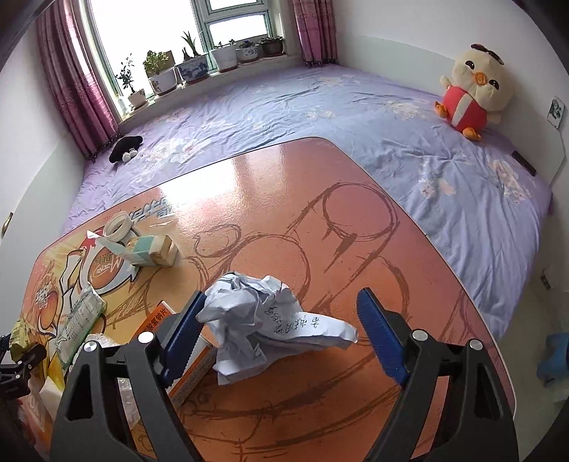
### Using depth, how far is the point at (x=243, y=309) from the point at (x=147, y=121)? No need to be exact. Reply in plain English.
The direct distance between the point at (x=243, y=309) and the point at (x=147, y=121) works out to 1684 mm.

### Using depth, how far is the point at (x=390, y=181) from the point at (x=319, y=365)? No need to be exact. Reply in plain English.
The direct distance between the point at (x=390, y=181) and the point at (x=319, y=365) works out to 581 mm.

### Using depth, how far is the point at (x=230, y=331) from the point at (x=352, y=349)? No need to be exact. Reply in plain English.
The direct distance between the point at (x=230, y=331) and the point at (x=352, y=349) works out to 69 mm.

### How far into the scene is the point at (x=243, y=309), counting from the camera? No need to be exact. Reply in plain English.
The point at (x=243, y=309) is at a depth of 84 mm.

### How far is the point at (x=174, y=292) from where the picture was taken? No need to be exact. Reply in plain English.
The point at (x=174, y=292) is at a depth of 144 mm.

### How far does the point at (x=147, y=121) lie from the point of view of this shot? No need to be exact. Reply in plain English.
The photo places the point at (x=147, y=121) at a depth of 1188 mm.

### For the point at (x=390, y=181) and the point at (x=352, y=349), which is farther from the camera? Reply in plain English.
Given the point at (x=390, y=181) and the point at (x=352, y=349), the farther one from the lens is the point at (x=390, y=181).

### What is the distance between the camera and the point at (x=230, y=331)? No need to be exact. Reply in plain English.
In camera coordinates, the point at (x=230, y=331) has a depth of 85 mm.

